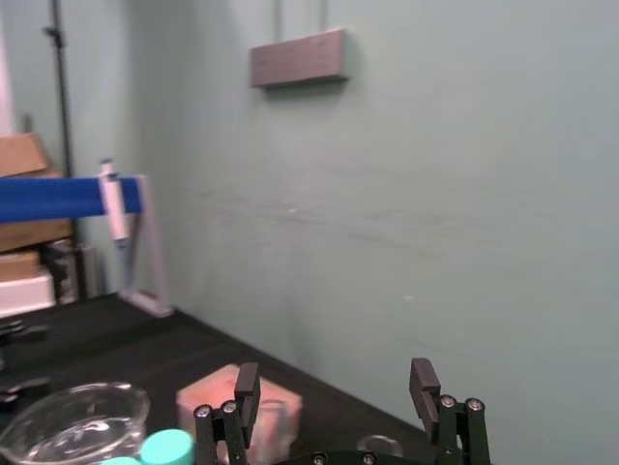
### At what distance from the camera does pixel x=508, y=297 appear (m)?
Approx. 0.651 meters.

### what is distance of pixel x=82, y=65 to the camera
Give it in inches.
Approx. 60.7 inches.

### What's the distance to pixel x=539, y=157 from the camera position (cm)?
Approx. 59.5 centimeters.

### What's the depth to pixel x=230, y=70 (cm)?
Approx. 100.1 centimeters.

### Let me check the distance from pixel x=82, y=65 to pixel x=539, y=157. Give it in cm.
Approx. 170.8 centimeters.

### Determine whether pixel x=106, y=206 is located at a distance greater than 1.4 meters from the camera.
No.

